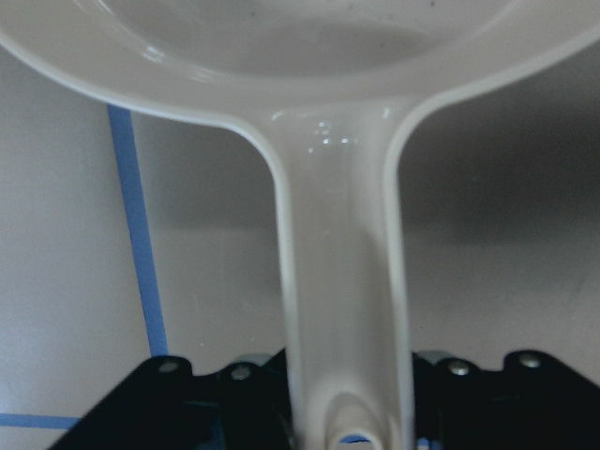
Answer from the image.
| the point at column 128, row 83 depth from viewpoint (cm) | 16.5 |
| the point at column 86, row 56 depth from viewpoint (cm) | 15.9 |
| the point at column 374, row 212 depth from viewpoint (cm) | 15.2 |
